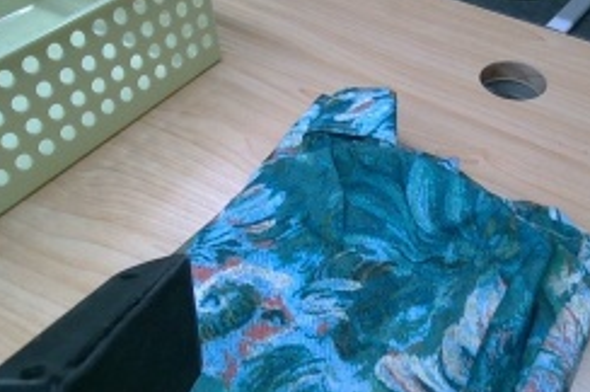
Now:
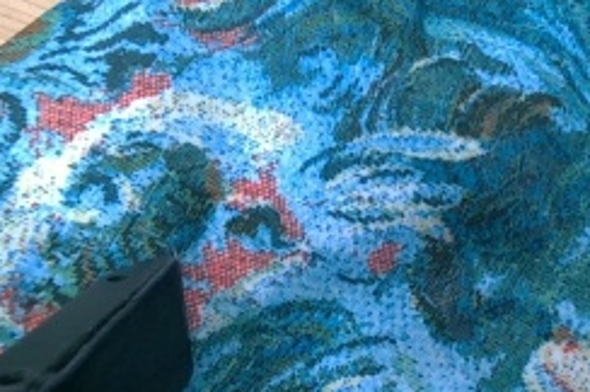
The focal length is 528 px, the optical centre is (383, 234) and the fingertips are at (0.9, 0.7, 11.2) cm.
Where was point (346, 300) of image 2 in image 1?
[307, 345]
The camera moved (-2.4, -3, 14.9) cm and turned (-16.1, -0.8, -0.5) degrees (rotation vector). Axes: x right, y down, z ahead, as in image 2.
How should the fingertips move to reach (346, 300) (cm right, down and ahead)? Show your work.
In image 1: (307, 345)
Lens distortion: small
With the camera's turn undone = (307, 345) rotated by (16.1, 0.8, 0.5) degrees = (316, 194)
Disparity in y = 194 - 300 = -106 px
Pixels from centre = 194 - 234 = -40 px
Depth = (focal length * move down - pixels from centre * move ahead) / disparity = (528 * (-3) - (-40) * 14.9) / (-106) = (-1584 - (-596)) / (-106) = -988 / (-106) = 9.3 cm
Right of the camera = (x - centre x) * depth / focal length = (346 - 383) * 9.3 / 528 = -0.7 cm
Down from the camera = (y - centre y) * depth / focal length = (300 - 234) * 9.3 / 528 = 1.2 cm
From the fingertips = (right, down, depth) - fingertips = (-0.7, 1.2, 9.3) - (0.9, 0.7, 11.2) = (-1.6, 0.5, -1.9) cm
Is that point where the fingertips would close? yes
